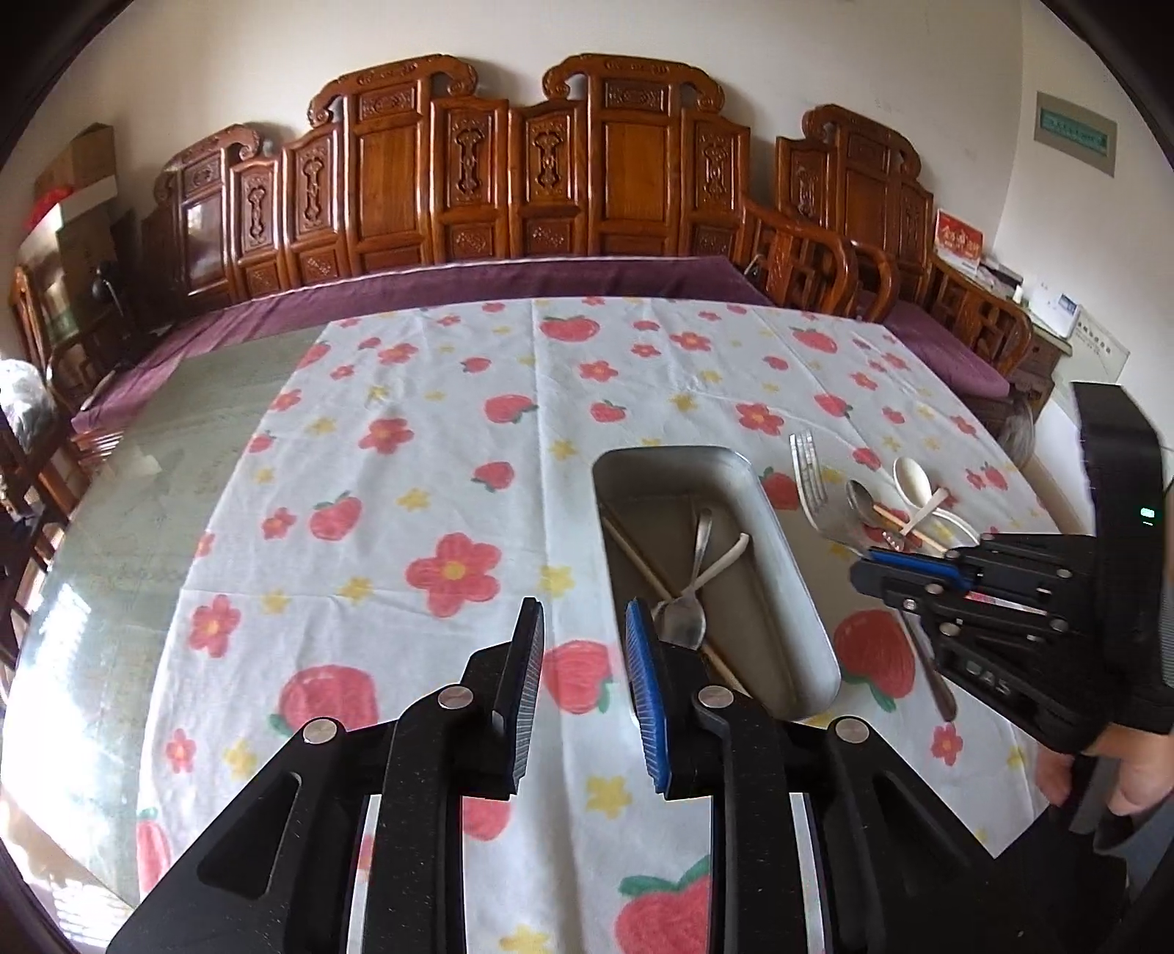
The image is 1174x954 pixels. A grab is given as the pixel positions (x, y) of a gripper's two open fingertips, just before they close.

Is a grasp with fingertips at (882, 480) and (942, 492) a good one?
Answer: Yes

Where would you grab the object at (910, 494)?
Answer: [[888, 495], [947, 504]]

